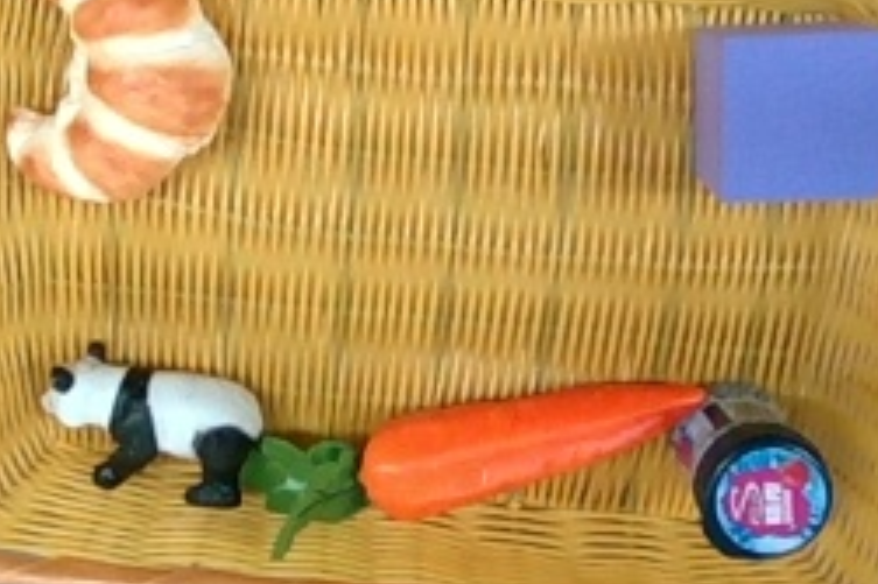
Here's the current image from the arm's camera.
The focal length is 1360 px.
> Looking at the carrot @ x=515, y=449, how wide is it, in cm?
3.5 cm
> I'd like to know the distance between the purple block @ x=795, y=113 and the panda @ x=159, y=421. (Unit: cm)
27.4 cm
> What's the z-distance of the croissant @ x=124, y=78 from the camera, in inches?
19.7 in
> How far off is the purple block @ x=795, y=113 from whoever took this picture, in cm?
48.3 cm
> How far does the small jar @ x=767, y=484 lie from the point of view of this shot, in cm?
49.1 cm
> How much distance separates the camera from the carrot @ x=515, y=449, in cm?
55.0 cm
